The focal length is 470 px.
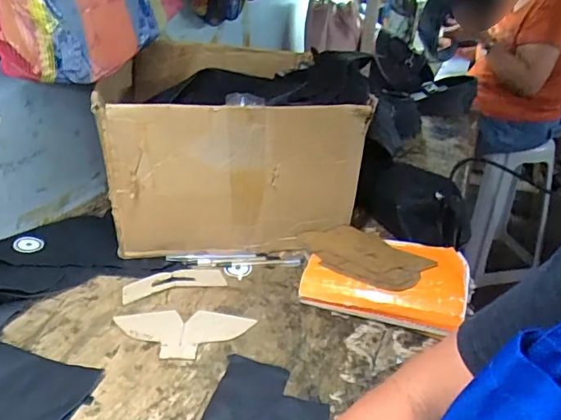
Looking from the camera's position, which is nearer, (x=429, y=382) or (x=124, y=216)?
(x=429, y=382)

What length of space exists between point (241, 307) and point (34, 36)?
392 mm

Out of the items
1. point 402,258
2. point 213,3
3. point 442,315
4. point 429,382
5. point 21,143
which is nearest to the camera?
point 429,382

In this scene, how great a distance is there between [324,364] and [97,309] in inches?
11.44

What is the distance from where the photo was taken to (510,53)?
1.441 m

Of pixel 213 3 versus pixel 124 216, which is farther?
pixel 213 3

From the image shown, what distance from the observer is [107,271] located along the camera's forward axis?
661mm

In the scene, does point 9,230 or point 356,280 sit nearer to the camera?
point 356,280

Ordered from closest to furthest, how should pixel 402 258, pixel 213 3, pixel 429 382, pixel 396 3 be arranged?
1. pixel 429 382
2. pixel 402 258
3. pixel 213 3
4. pixel 396 3

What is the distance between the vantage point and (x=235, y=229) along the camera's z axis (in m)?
0.683

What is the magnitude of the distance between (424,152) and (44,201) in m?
0.806

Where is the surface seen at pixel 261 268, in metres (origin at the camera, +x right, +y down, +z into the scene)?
(-0.027, 0.085, 0.682)

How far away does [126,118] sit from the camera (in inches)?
22.04

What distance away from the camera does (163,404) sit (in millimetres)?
478

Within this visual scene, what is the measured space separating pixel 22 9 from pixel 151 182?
23.6 cm

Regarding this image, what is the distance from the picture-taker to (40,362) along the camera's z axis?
0.508m

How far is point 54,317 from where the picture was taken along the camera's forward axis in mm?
582

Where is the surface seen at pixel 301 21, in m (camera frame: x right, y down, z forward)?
(0.068, -0.633, 1.591)

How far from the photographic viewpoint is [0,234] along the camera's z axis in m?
0.694

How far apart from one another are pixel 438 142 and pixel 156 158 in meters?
0.784

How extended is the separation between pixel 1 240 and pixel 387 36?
1.152 meters

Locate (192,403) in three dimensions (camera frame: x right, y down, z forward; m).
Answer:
(-0.090, 0.198, 0.481)

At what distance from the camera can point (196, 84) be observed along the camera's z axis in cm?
84.5
